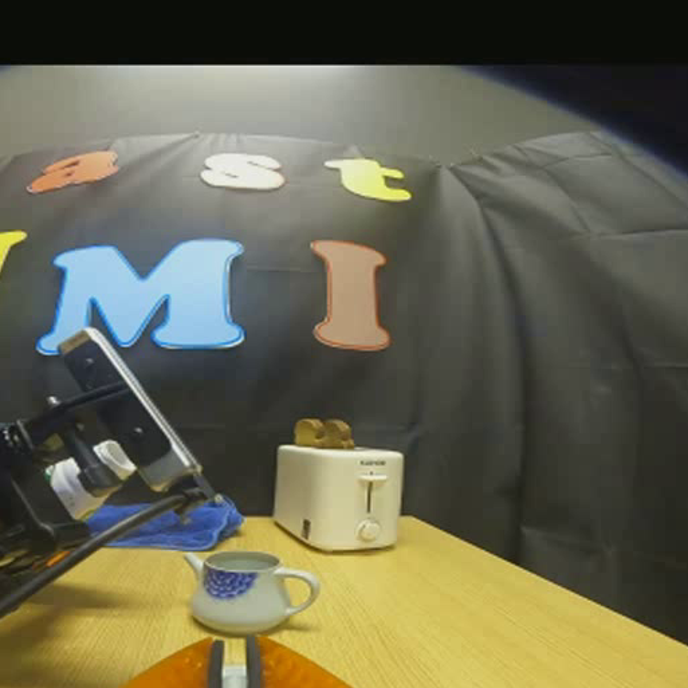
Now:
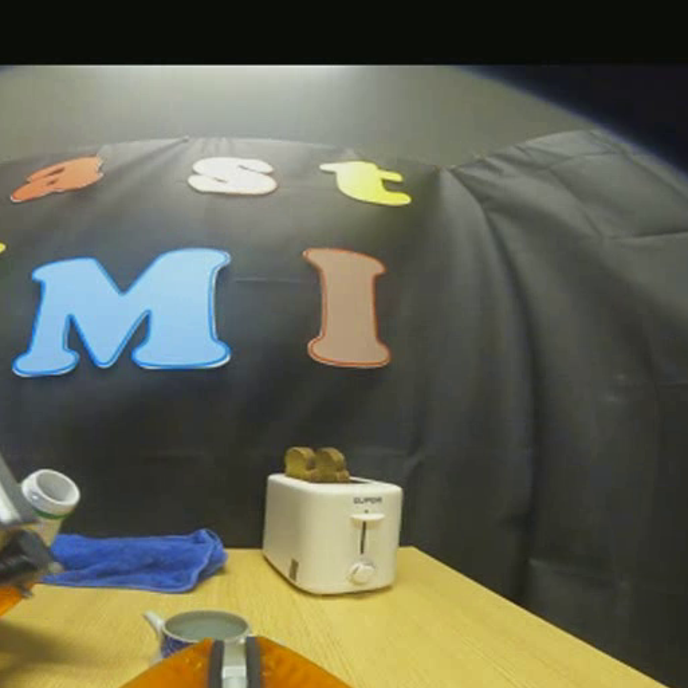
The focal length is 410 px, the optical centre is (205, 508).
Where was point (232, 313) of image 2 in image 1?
[245, 298]
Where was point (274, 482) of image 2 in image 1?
[284, 450]
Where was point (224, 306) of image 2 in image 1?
[237, 292]
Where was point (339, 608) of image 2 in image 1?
[350, 563]
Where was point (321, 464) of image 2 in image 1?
[328, 434]
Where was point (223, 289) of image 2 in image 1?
[236, 276]
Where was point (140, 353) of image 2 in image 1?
[159, 334]
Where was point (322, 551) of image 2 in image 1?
[331, 511]
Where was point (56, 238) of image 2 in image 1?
[76, 227]
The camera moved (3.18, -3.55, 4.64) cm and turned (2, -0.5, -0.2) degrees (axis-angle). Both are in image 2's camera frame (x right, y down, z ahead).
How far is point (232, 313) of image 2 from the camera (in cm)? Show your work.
Match in image 1: (245, 298)
Lens distortion: too large to triangulate
Depth ≈ 58.9 cm
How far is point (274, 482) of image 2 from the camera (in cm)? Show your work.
Match in image 1: (284, 450)
Lens distortion: too large to triangulate
Depth ≈ 59.1 cm
